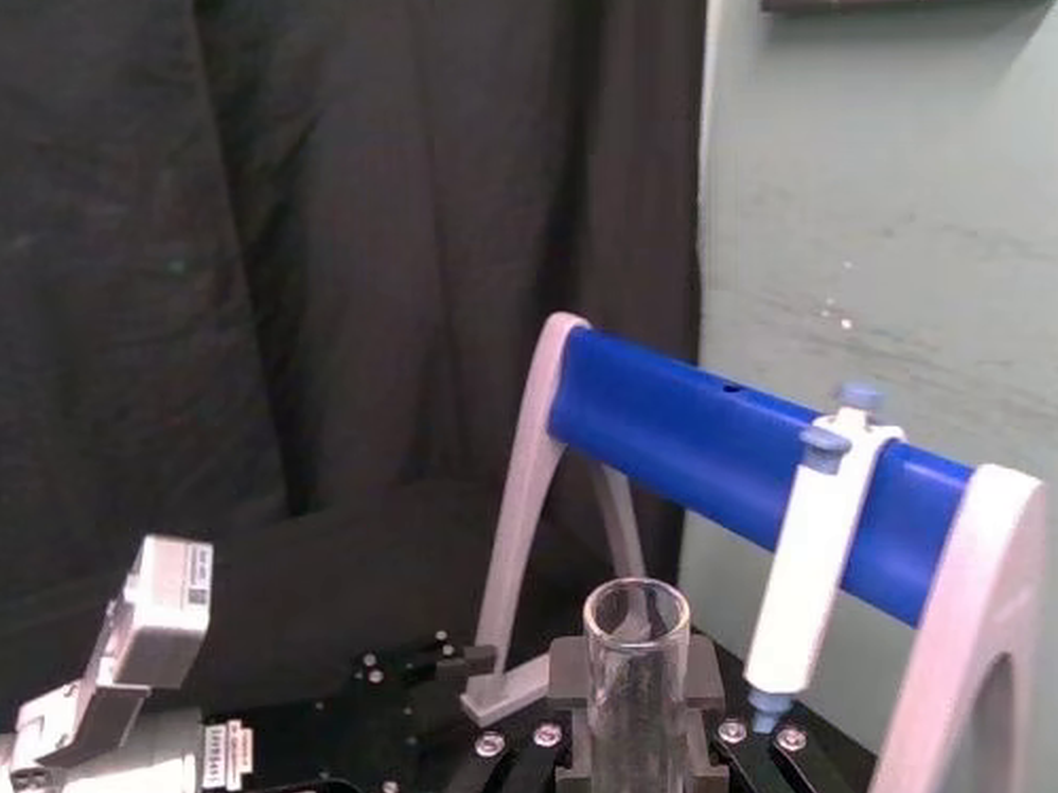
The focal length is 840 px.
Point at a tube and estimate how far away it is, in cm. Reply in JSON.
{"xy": [635, 615], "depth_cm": 14.5}
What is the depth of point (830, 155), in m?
0.81
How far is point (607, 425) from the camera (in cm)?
48.7
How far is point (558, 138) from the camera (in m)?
0.84
